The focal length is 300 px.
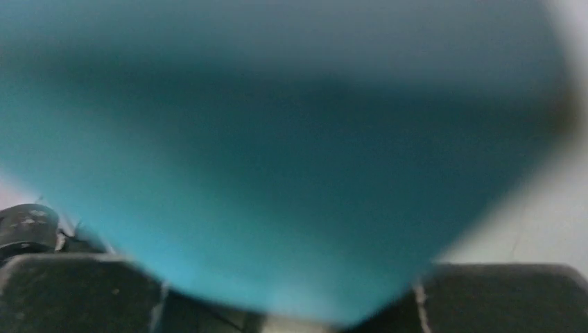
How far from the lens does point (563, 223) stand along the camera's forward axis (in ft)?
0.90

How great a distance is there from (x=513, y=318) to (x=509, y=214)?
0.33 m

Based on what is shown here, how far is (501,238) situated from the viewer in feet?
0.94

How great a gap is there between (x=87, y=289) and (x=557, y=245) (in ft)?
1.16

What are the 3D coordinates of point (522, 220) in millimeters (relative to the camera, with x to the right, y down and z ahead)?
(219, 53, 287)

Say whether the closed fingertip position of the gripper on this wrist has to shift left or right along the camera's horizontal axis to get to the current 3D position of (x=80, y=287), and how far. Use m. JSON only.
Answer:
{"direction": "left", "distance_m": 0.021}

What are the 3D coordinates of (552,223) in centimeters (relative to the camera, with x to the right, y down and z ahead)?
(24.0, 5.3, 27.6)

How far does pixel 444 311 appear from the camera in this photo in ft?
0.10

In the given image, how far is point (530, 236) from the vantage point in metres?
0.28

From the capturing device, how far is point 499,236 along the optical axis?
288 millimetres

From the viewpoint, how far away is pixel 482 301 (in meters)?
0.03

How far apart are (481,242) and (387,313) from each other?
318 mm

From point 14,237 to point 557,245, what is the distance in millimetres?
558

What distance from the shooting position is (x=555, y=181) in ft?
0.98

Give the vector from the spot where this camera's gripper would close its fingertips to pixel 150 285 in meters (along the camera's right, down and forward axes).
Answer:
(-0.014, -0.004, -0.118)

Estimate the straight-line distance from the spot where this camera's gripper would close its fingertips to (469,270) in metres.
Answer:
0.12

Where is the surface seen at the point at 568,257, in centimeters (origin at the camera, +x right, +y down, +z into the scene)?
(23.7, 7.9, 25.8)

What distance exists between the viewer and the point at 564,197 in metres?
0.28

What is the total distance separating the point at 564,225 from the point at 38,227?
565mm

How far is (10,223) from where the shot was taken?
0.35 metres
